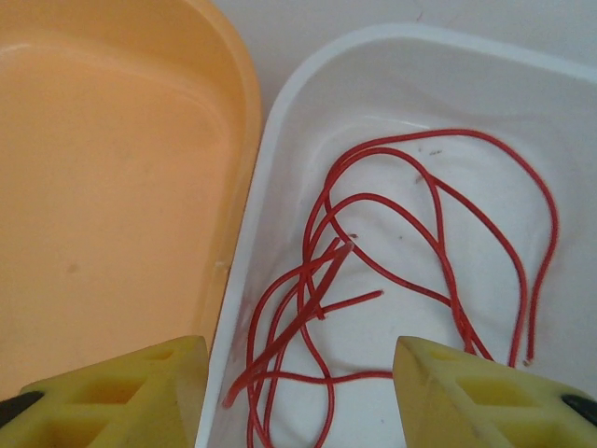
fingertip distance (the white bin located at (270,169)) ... 6.3 cm
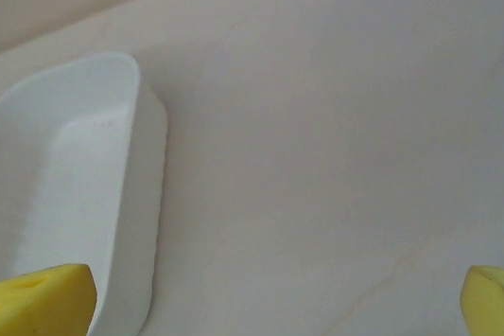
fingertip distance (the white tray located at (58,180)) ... 32.7 cm
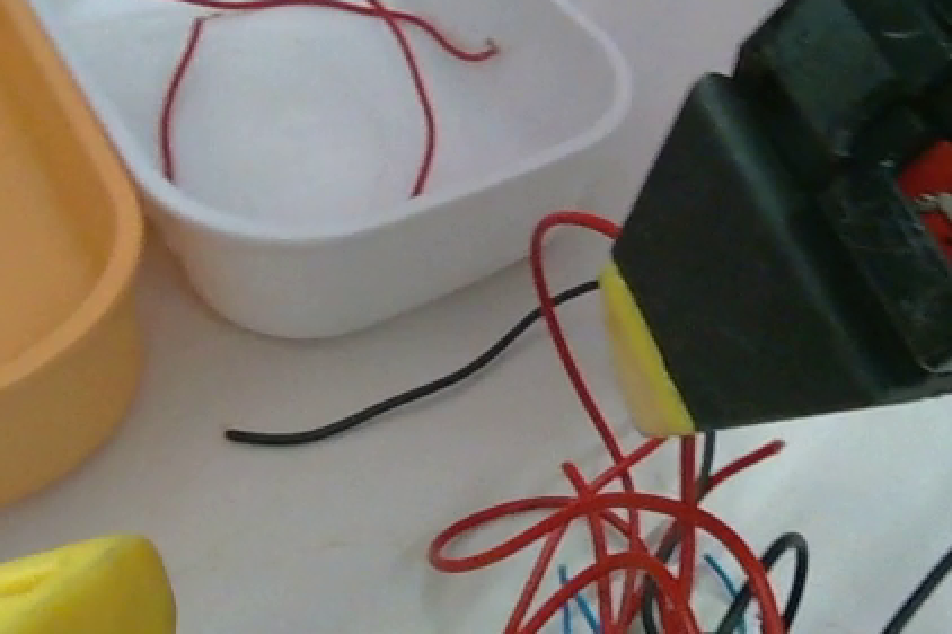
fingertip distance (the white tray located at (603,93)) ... 23.5 cm
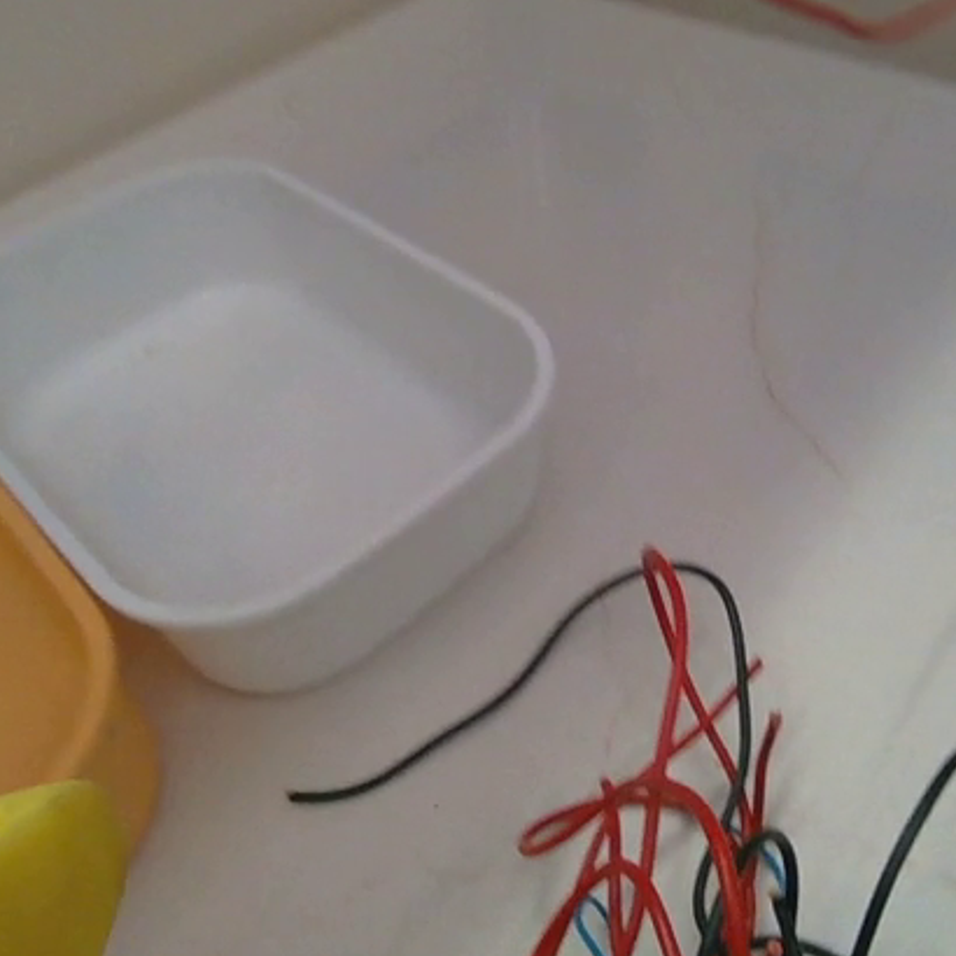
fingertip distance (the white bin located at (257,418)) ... 32.7 cm
